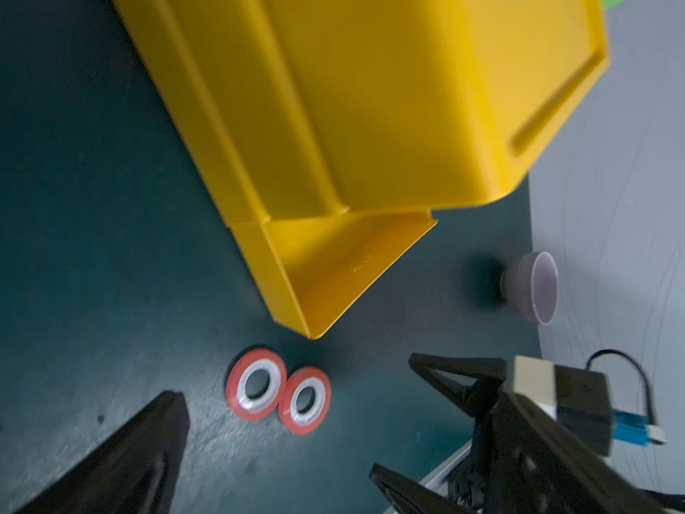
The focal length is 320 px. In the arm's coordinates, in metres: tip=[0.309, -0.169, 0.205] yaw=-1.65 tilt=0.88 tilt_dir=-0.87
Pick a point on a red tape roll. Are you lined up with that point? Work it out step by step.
Red tape roll: pixel (304, 422)
Where the gripper would land, going straight down: (177, 324)
Error right in the image ≈ 0.110 m
Error up in the image ≈ -0.093 m
Image right, in the arm's axes = (cos(yaw), sin(yaw)) = (cos(-1.65), sin(-1.65)) = (-0.079, -0.997)
Image up, in the arm's axes = (-sin(yaw), cos(yaw)) = (0.997, -0.079)
Move = error right × image right + error up × image up = 0.110 × (-0.079, -0.997) + (-0.093) × (0.997, -0.079) = (-0.101, -0.102) m
Target = tip + move = (0.309, -0.169) + (-0.101, -0.102) = (0.208, -0.271) m
Length of the move = √((-0.101)² + (-0.102)²) = 0.144 m
Lined up (within 0.02 m)? 0.144 ≥ 0.02, so no
